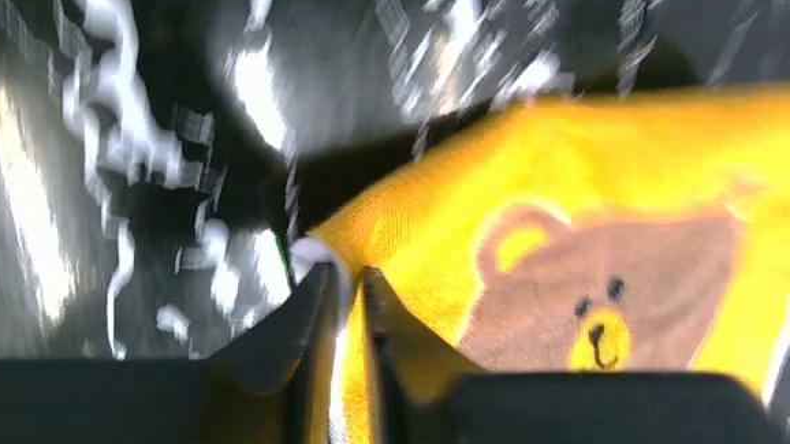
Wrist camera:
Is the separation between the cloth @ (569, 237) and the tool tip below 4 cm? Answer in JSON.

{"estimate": false}

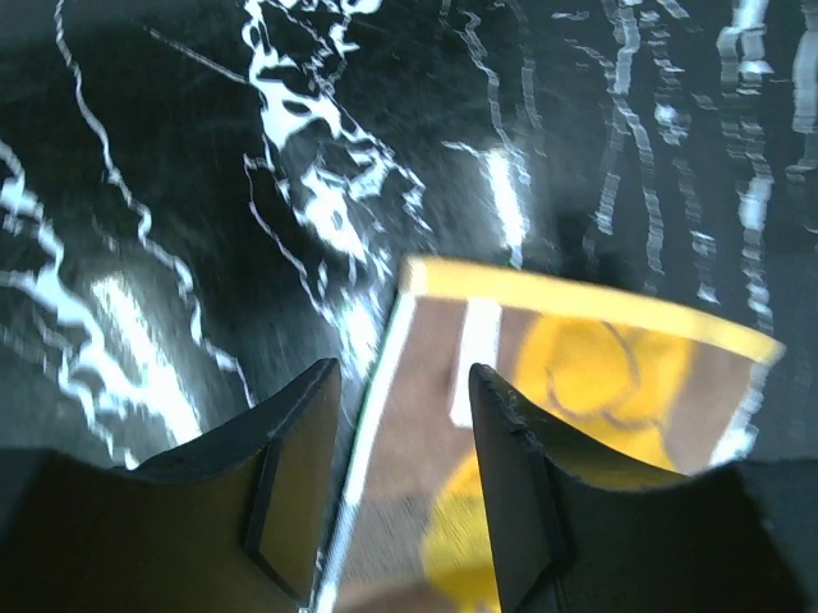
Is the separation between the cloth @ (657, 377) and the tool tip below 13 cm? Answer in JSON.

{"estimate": false}

